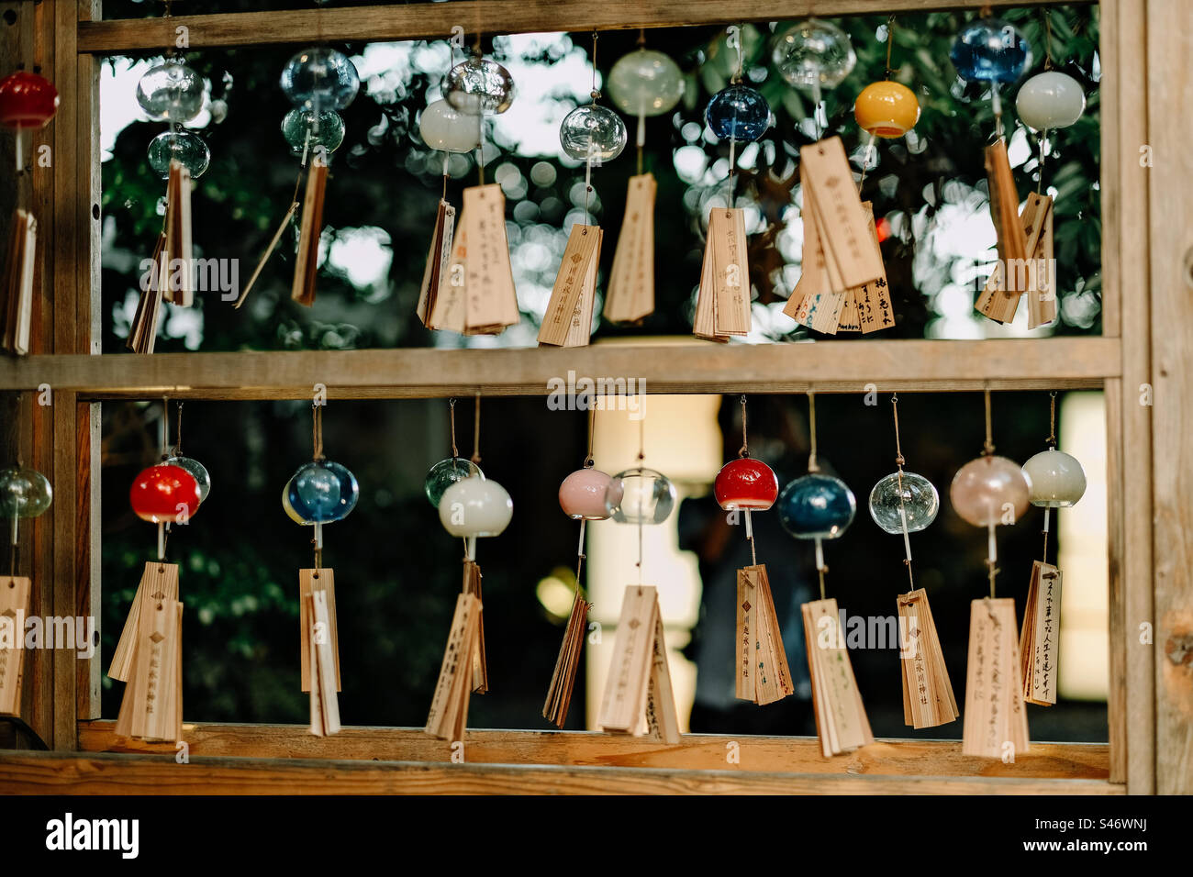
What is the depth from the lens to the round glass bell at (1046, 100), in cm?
172.1
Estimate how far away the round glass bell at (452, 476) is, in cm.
192.3
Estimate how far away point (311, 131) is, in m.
1.833
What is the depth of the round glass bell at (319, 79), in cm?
160.7
